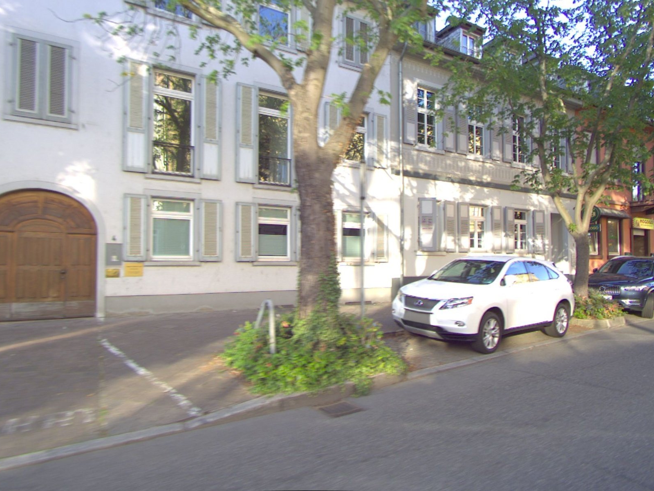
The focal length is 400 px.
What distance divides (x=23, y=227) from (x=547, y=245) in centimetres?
2033

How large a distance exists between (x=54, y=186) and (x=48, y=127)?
1252mm

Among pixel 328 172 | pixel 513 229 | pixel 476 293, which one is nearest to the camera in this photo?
pixel 328 172

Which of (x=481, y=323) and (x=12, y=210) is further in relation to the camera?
(x=12, y=210)

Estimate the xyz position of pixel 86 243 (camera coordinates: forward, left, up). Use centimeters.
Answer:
(907, 554, 5)

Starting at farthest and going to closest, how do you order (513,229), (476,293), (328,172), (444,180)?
1. (513,229)
2. (444,180)
3. (476,293)
4. (328,172)

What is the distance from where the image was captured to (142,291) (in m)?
9.53

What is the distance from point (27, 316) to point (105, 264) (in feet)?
5.90

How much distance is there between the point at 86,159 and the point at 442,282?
26.9 feet

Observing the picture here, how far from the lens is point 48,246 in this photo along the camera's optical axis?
874cm

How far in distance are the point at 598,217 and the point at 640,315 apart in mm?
9749

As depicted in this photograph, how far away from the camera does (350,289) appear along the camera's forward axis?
12602 millimetres

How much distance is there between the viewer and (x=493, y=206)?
16081 mm

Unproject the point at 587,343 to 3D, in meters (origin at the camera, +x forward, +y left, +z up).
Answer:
(7.89, -4.98, -1.80)

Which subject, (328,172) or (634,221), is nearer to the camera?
(328,172)

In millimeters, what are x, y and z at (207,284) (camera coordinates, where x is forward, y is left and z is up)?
(10337, 3102, -962)

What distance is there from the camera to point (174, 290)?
390 inches

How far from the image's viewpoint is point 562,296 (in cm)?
939

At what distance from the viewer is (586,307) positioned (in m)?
10.7

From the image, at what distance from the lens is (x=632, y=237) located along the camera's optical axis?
2272cm

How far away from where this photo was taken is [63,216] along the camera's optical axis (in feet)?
29.1

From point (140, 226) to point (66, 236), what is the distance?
5.14ft
